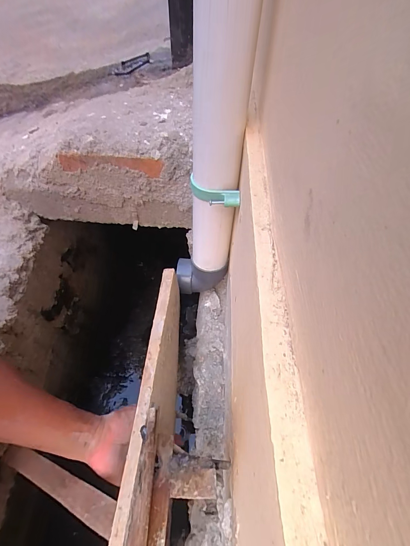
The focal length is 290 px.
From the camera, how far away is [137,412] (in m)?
0.34

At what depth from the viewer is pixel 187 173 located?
470 mm

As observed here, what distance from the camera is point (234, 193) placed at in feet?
1.18

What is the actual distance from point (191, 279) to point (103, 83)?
457 mm

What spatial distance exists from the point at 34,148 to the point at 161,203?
0.744ft

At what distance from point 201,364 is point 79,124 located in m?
0.44

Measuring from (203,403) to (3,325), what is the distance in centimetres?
33.3

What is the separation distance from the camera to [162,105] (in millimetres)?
514

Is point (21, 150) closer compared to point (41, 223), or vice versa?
point (21, 150)

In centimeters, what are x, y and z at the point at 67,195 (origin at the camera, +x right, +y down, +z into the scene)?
(-24.2, -13.6, 51.9)

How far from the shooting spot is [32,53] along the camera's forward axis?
823 millimetres

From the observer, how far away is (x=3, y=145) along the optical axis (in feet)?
1.80

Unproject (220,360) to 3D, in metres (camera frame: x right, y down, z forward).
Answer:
(0.025, 0.137, 0.461)

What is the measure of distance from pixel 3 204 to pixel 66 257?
0.577ft

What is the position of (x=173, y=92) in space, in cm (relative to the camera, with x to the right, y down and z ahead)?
(-5.6, -32.0, 52.4)

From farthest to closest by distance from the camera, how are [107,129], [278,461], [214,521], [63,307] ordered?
[63,307] > [107,129] > [214,521] > [278,461]

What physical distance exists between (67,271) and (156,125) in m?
0.39

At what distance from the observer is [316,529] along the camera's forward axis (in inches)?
4.84

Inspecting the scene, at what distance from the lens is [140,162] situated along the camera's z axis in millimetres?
463

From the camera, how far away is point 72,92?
0.65 metres

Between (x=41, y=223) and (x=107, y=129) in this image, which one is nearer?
(x=107, y=129)

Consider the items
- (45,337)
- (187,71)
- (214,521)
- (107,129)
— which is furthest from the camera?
(45,337)

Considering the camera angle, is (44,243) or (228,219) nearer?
(228,219)
